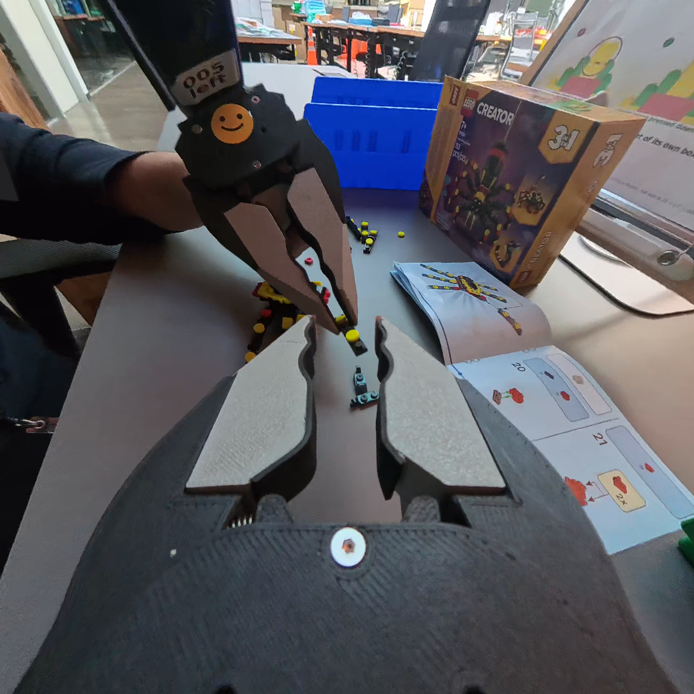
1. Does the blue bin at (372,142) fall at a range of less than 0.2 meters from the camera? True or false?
False
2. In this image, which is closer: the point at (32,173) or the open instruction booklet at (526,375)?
The open instruction booklet at (526,375)
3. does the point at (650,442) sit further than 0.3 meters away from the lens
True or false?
False
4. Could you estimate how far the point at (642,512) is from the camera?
0.167 meters
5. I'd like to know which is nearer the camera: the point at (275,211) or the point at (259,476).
The point at (259,476)
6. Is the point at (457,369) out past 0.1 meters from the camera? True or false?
True
